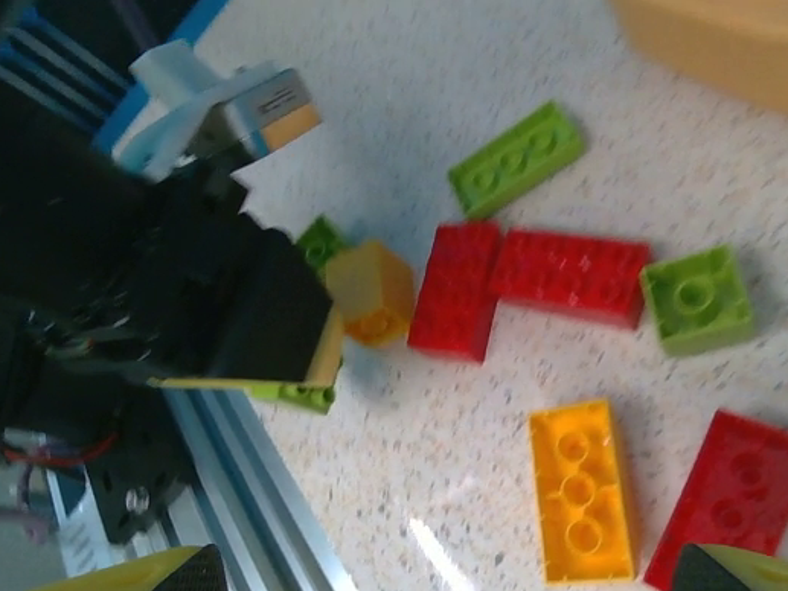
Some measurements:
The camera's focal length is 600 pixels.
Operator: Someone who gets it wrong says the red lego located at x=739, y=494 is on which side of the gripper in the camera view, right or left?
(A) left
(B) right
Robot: A
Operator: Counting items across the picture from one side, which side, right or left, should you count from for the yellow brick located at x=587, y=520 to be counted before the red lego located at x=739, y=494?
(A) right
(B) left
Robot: B
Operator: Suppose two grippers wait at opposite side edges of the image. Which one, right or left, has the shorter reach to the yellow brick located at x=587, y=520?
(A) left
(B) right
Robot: B
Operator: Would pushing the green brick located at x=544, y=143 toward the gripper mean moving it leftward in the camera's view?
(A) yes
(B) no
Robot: A
